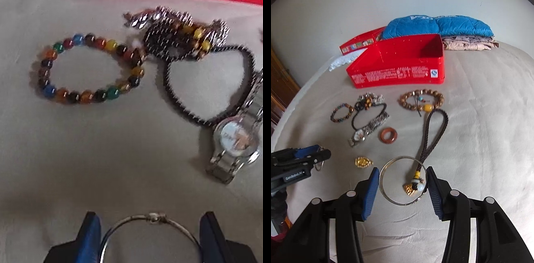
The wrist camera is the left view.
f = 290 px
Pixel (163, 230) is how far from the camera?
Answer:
around 0.142 metres
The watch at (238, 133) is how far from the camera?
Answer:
around 0.169 metres
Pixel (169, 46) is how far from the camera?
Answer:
around 0.201 metres
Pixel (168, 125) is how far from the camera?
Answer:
around 0.173 metres
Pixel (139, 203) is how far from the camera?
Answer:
around 0.148 metres
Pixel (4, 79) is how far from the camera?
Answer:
around 0.181 metres
